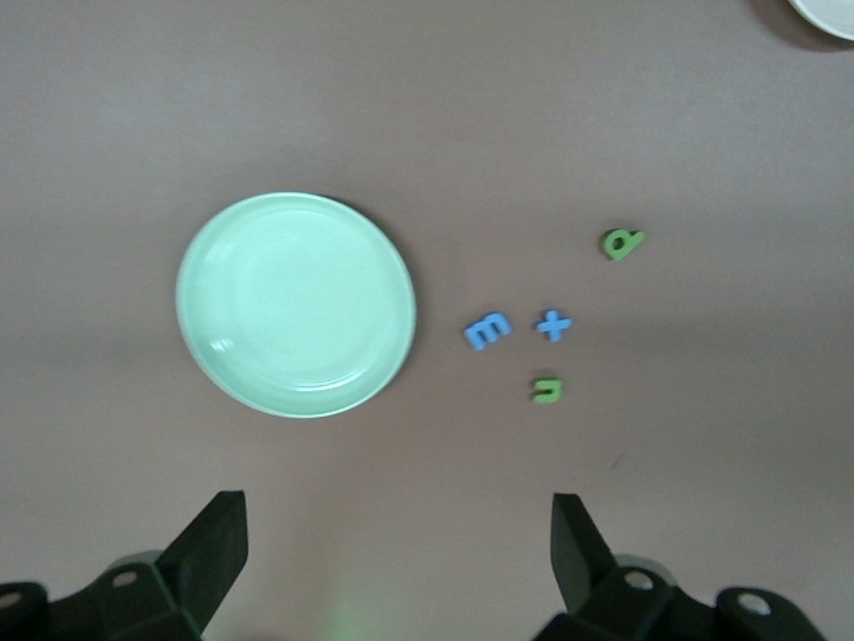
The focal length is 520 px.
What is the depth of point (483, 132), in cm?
42.7
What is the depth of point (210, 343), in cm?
45.9
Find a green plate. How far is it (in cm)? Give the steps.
Position in the image: (295, 299)
Edges: (176, 305), (414, 305)
Size in pixels = 414 − 176 = 238 px
Real size ≈ 20.1 cm
Distance from the camera = focal length × real size / size in pixels = 520 × 20.1 / 238 = 43.9 cm
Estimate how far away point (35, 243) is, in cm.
44.2
